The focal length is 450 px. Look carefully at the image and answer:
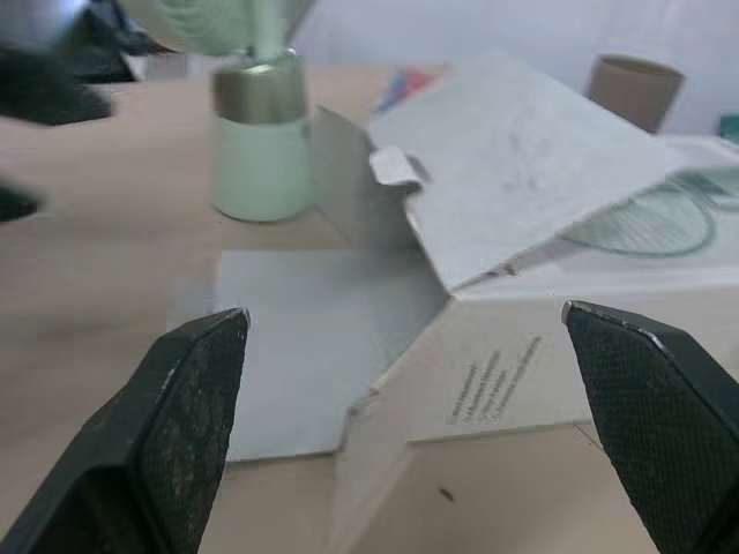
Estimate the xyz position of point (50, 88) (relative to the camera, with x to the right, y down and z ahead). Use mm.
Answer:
(-128, -79, 182)

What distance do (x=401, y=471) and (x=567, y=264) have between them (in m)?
0.107

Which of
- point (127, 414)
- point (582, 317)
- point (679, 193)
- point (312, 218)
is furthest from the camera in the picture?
point (312, 218)

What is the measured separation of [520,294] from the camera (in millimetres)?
153

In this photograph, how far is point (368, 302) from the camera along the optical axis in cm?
27.5

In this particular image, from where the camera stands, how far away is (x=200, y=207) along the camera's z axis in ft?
1.143

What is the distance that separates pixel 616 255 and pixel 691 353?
0.399ft

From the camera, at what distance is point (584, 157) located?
15.8 centimetres

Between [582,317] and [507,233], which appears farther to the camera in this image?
[507,233]

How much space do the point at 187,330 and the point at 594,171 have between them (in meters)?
0.137

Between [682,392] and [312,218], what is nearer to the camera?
[682,392]

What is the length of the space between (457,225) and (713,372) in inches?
4.26

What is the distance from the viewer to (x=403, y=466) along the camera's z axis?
0.193m

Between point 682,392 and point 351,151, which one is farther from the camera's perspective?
point 351,151

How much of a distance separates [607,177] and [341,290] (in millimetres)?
170

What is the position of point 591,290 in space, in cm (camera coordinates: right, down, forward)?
(7.8, 0.2, 16.0)

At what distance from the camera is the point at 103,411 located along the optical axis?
2.45 inches

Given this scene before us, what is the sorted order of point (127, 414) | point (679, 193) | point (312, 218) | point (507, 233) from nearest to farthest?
1. point (127, 414)
2. point (507, 233)
3. point (679, 193)
4. point (312, 218)

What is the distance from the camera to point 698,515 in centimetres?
6.2

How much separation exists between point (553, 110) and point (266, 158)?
0.619 feet

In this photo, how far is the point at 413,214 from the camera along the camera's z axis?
183 mm

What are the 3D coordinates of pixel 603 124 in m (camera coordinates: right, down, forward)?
(0.084, -0.058, 0.163)

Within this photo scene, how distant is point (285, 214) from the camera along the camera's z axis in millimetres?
332
